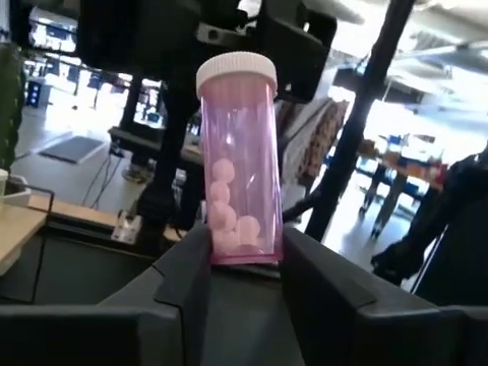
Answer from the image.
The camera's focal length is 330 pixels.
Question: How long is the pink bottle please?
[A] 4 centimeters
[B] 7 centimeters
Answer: B

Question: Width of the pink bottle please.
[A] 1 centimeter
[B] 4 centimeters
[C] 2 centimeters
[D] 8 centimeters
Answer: C

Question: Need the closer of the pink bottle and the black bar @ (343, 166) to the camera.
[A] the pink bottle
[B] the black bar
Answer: A

